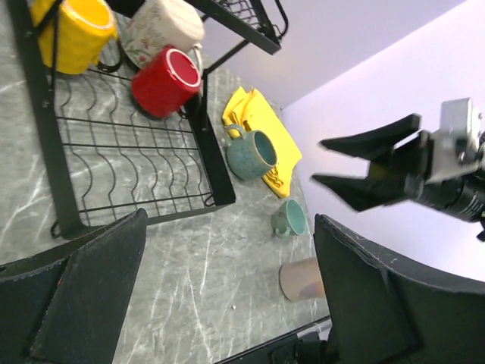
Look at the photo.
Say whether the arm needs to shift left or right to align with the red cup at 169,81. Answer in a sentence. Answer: To reach the red cup at 169,81, the hand has to go left.
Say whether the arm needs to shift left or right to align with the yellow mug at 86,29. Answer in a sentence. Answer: To reach the yellow mug at 86,29, the hand has to go left.
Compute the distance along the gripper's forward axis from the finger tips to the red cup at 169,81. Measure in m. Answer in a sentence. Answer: Projected onto the approach axis, the distance from the fingertips to the red cup at 169,81 comes to 0.333 m.
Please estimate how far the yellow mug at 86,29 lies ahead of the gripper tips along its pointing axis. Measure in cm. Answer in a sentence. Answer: Along where the gripper points, the separation between its tips and the yellow mug at 86,29 is 28.8 cm.
